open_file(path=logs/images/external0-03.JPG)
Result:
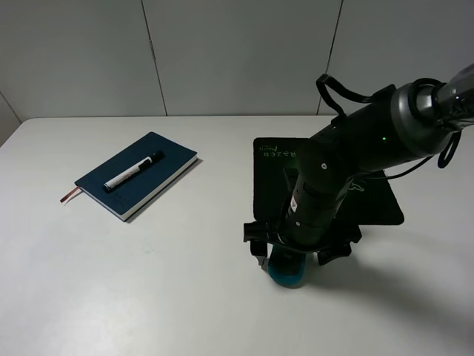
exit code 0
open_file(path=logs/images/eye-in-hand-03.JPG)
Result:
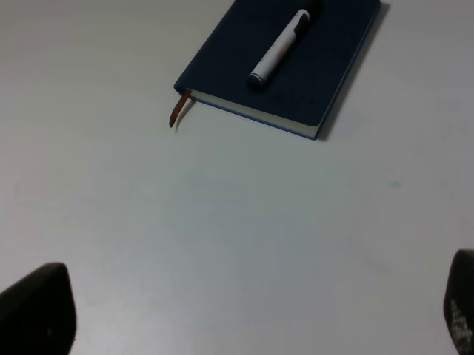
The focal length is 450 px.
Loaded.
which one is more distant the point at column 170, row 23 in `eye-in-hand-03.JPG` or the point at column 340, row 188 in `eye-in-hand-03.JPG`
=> point at column 170, row 23 in `eye-in-hand-03.JPG`
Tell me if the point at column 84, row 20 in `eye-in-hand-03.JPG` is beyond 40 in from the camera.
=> No.
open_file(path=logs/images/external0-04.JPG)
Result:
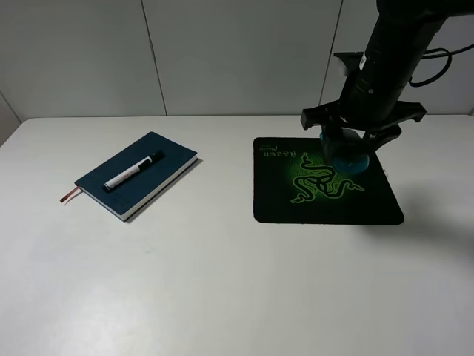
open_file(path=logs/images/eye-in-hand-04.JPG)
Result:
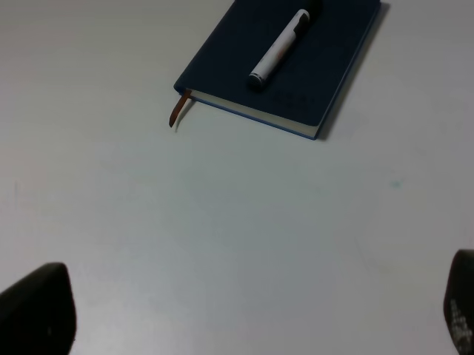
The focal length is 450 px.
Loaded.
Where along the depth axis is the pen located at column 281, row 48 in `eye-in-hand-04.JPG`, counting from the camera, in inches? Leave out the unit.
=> 17.2
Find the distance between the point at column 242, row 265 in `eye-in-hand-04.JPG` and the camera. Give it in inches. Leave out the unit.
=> 14.1
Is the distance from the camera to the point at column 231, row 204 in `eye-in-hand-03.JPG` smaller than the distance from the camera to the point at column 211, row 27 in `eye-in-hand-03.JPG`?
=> Yes.
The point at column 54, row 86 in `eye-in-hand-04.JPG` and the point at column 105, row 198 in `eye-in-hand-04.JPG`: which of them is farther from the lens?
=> point at column 54, row 86 in `eye-in-hand-04.JPG`
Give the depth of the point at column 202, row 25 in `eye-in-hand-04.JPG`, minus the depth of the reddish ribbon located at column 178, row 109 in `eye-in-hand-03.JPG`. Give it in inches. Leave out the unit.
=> 2.9
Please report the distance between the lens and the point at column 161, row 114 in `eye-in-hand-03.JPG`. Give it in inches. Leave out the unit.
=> 17.4
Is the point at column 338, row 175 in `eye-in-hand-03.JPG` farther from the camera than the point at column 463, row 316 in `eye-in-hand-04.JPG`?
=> Yes.
